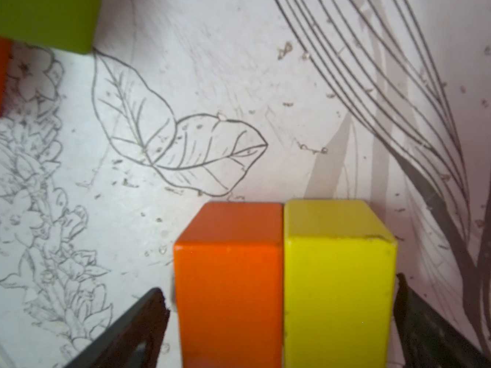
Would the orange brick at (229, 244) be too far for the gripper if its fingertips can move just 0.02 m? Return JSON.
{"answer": true}
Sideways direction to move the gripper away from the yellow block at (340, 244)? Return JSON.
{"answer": "left"}
